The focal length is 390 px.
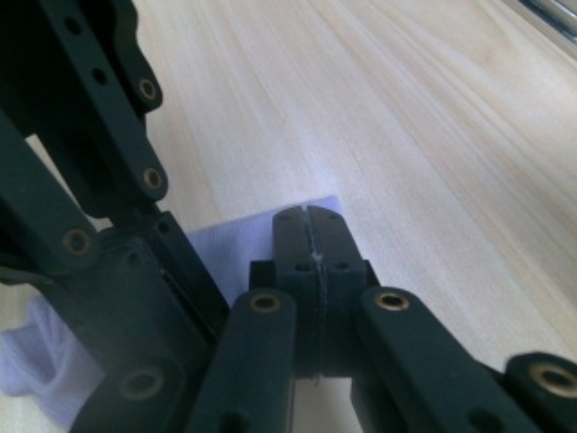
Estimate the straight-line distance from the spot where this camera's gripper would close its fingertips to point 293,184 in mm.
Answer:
47

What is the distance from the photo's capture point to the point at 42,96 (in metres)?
0.073

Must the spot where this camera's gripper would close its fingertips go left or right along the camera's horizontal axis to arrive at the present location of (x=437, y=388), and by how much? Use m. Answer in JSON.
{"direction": "right", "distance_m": 0.017}

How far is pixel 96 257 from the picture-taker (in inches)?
2.74

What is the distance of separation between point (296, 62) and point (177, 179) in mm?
83

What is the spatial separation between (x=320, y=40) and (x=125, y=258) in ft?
0.528

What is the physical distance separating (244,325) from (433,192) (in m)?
0.107

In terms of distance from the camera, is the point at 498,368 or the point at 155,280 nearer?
the point at 155,280

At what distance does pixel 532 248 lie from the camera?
0.134 m

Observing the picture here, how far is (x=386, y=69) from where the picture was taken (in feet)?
0.597

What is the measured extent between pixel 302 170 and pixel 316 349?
0.090 m

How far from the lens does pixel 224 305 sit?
0.312 feet

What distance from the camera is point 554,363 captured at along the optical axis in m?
0.062

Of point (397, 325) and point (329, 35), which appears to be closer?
point (397, 325)

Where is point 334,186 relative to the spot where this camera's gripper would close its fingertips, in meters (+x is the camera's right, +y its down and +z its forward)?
(0.014, -0.020, 0.040)

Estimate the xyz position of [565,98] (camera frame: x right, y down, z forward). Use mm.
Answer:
(113, -48, 165)

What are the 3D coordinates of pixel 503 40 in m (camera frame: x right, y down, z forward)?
(0.099, -0.081, 0.185)

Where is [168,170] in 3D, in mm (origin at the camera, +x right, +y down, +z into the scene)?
(-51, -19, 163)

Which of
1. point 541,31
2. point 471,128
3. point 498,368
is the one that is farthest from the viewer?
point 541,31

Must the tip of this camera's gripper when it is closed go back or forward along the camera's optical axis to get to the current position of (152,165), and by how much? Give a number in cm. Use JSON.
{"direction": "back", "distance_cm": 3.3}

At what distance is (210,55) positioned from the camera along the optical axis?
19.8 cm

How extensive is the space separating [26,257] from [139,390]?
2.7cm

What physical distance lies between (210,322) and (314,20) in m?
0.173

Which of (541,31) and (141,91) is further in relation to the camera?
(541,31)

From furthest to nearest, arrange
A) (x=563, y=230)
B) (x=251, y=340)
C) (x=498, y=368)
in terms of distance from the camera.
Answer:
(x=563, y=230)
(x=498, y=368)
(x=251, y=340)

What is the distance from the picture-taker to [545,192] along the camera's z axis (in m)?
0.144

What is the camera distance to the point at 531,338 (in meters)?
0.120
